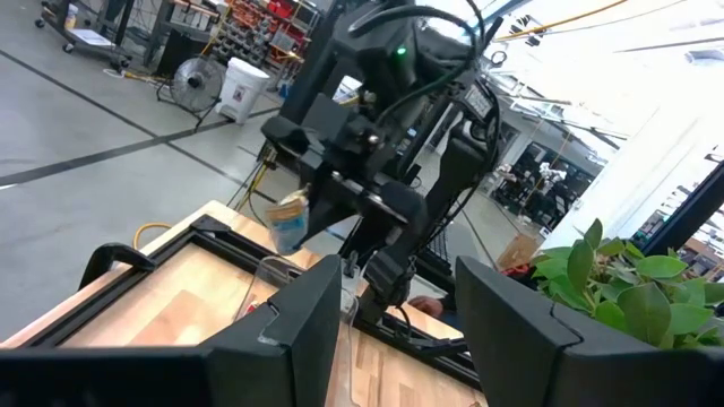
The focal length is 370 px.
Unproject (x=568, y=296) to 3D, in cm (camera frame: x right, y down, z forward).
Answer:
(16.6, 7.4, 29.8)

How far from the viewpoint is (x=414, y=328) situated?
0.774 meters

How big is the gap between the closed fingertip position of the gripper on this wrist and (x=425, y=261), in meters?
0.907

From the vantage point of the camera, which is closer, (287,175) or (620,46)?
(287,175)

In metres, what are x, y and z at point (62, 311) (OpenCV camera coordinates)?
(-0.361, 0.125, 0.432)

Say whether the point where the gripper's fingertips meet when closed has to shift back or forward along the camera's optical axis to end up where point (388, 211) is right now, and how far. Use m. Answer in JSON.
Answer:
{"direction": "forward", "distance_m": 0.246}

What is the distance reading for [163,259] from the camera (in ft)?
1.912

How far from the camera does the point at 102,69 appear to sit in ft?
11.120

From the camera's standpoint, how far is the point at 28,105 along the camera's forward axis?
2.326 metres

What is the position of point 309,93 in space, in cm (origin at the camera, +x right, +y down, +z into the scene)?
(-16.2, -33.1, 106.6)

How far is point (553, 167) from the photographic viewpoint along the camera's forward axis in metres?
4.855

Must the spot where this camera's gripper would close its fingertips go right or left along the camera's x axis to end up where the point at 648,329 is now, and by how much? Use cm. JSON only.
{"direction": "right", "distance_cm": 16.9}

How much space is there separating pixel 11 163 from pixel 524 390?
255.7cm

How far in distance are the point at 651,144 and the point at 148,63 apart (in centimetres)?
502.4

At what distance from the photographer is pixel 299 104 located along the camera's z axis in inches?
43.21

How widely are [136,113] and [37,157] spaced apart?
1144mm

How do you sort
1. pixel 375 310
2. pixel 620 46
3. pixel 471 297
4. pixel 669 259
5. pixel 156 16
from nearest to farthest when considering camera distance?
pixel 471 297
pixel 669 259
pixel 375 310
pixel 156 16
pixel 620 46

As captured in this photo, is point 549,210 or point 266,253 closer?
point 266,253

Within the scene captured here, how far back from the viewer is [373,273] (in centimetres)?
67.7

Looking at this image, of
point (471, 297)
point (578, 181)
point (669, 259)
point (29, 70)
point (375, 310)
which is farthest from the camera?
point (578, 181)

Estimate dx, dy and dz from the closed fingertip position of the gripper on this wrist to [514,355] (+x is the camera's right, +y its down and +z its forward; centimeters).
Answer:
(1.9, 1.0, -3.8)

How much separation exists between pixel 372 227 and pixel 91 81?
3.308m

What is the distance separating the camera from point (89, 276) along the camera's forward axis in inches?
20.54

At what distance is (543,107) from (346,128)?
5.179 meters

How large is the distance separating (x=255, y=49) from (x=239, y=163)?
2.064 meters

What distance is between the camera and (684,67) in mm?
3817

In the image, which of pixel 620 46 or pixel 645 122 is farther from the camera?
pixel 620 46
